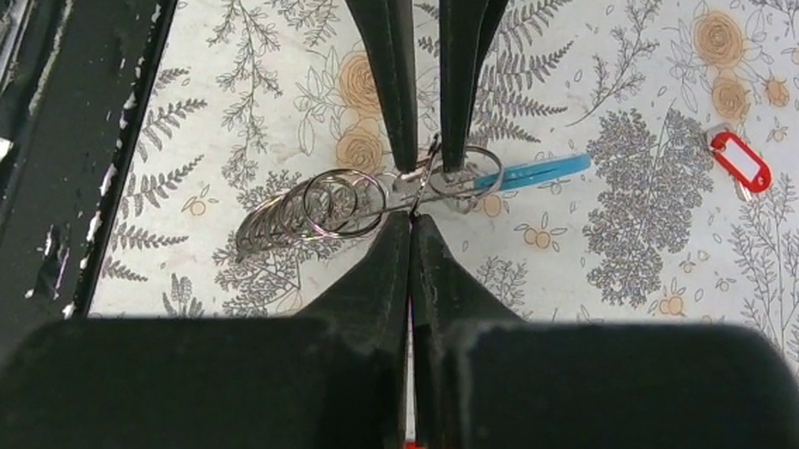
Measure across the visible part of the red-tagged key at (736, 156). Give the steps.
Actual size ≈ 5.3 cm
Endpoints: (710, 130), (767, 187)
Size in the image = √((767 - 710)² + (187 - 130)²) = 81 px
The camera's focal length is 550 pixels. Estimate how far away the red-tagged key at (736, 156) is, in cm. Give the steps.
Depth = focal length × actual size / size in the image = 550 × 5.3 / 81 = 36.0 cm
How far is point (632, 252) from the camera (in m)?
0.33
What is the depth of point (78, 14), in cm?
28.6
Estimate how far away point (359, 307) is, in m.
0.08
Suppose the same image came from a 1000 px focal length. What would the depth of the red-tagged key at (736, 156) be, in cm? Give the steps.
Depth = focal length × actual size / size in the image = 1000 × 5.3 / 81 = 65.4 cm
